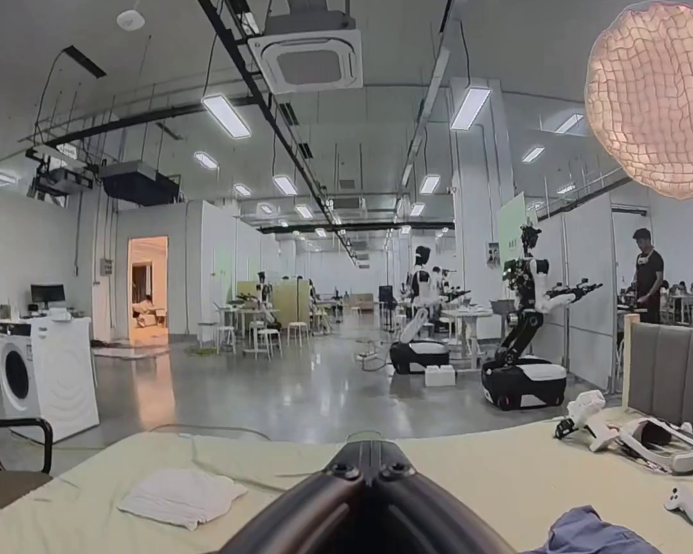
From the lens, the spot at (96, 329) is about 20.3ft away.
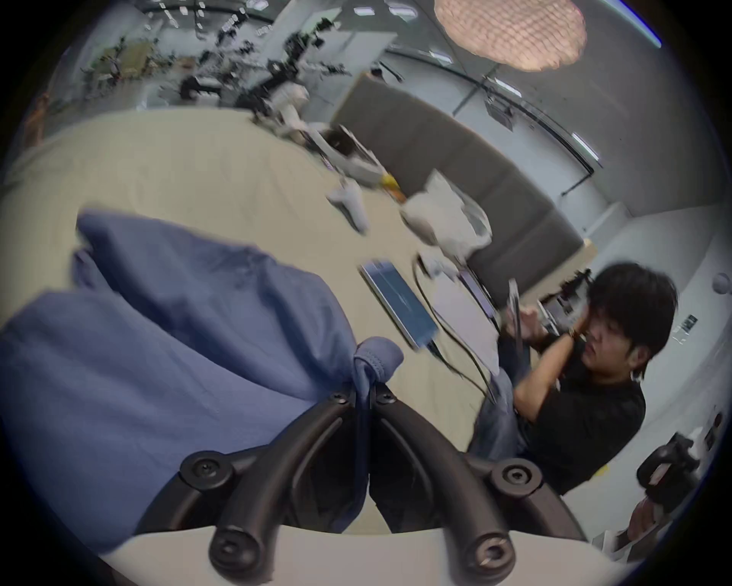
From the lens, the spot at (238, 255) is about 0.6ft away.
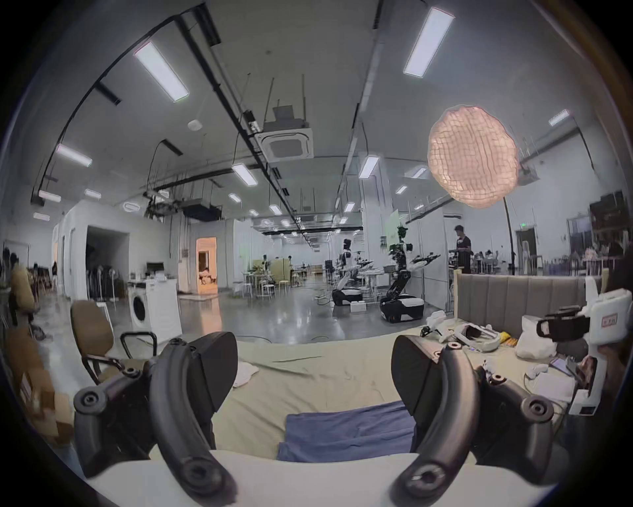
From the lens, the spot at (215, 218) is about 22.2ft away.
